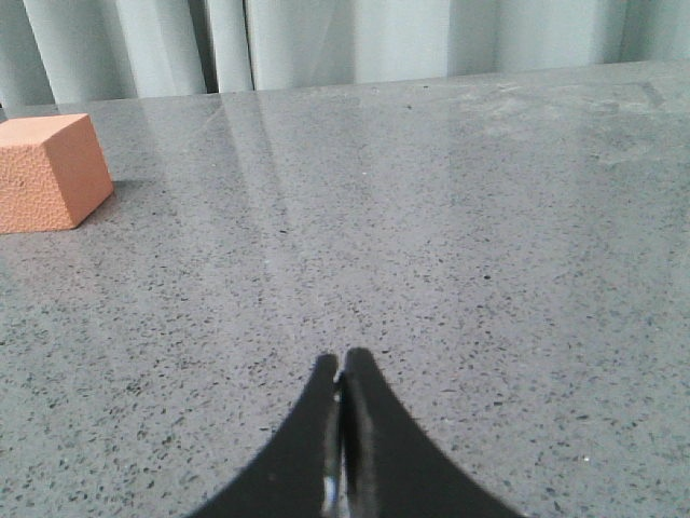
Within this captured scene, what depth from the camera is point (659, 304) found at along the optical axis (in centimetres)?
23.6

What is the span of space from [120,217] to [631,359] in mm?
312

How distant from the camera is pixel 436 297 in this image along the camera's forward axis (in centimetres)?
25.4

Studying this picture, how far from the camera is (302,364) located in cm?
22.3

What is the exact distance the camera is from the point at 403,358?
220mm

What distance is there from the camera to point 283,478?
0.224ft

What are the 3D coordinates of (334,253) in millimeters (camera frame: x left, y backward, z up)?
(4, -299, -4)

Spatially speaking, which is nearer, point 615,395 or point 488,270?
point 615,395

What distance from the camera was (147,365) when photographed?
0.758 feet

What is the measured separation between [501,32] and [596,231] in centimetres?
40.0

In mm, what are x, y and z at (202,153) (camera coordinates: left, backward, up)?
(122, -465, 81)

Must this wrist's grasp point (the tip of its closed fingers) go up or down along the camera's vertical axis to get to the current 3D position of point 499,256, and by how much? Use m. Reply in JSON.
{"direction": "up", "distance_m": 0.027}

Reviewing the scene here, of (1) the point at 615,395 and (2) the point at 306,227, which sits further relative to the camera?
(2) the point at 306,227

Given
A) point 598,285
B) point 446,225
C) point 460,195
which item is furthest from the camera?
point 460,195

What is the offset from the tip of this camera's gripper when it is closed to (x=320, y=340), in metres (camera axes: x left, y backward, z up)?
(0.012, -0.118, -0.010)

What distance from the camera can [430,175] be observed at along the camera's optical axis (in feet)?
1.25

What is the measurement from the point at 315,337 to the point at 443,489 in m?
0.17

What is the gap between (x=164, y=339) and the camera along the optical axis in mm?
245

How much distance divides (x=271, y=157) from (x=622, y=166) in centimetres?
26.3

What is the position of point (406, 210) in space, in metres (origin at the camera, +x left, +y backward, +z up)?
(-0.041, -0.336, 0.022)

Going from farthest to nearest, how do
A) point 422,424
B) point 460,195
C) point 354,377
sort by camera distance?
point 460,195, point 422,424, point 354,377

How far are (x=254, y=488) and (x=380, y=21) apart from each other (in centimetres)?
61.6

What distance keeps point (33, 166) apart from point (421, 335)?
0.851 ft

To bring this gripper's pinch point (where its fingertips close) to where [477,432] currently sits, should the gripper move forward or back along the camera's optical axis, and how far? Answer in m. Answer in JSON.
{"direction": "forward", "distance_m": 0.069}

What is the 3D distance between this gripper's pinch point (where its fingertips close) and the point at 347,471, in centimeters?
2.2

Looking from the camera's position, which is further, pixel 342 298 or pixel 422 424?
pixel 342 298

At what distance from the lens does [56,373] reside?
0.23 m
